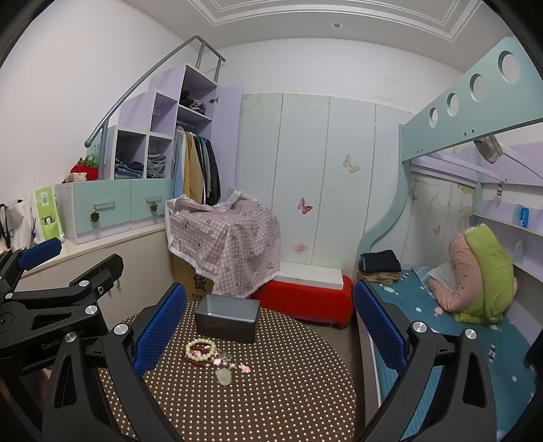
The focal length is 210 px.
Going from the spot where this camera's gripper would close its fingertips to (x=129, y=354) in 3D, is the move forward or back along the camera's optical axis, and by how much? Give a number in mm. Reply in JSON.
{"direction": "back", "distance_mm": 73}

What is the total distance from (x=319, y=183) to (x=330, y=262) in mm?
674

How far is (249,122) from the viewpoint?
5.556 feet

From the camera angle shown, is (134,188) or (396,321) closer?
(396,321)

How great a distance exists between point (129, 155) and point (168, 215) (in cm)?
49.0

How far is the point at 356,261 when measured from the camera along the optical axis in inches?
64.66

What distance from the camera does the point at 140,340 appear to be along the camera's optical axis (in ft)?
0.21

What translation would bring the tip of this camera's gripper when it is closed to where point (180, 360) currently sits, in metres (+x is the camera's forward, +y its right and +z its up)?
(0.218, -0.185, -0.245)

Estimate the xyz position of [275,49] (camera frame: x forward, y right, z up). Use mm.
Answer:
(1486, 77, 1691)

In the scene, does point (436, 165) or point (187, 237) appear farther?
point (436, 165)

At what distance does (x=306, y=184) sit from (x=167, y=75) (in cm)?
147.2

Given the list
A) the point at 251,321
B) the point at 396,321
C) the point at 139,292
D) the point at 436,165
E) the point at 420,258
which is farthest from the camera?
the point at 420,258

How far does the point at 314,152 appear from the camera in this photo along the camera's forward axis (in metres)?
1.61

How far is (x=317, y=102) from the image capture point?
4.967ft

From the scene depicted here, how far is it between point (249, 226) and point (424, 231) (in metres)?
1.46

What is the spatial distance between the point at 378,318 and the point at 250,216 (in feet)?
4.28

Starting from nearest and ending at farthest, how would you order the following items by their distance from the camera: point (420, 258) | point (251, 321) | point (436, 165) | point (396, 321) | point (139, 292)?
point (396, 321) < point (251, 321) < point (139, 292) < point (436, 165) < point (420, 258)

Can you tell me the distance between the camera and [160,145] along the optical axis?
1.28 m

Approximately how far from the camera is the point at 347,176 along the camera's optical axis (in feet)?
5.15

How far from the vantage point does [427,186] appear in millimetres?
1365

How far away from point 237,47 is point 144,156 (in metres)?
1.57

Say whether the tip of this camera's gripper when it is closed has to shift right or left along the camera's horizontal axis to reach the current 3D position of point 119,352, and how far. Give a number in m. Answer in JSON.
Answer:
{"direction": "left", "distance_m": 0.054}

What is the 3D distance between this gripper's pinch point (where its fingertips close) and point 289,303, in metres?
1.49

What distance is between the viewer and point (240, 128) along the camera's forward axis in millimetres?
1720

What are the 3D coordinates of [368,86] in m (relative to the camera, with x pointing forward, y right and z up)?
(1.357, 0.873, 1.206)

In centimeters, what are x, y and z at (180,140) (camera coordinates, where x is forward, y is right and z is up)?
(130.7, -61.7, 60.8)

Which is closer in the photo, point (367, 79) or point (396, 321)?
point (396, 321)
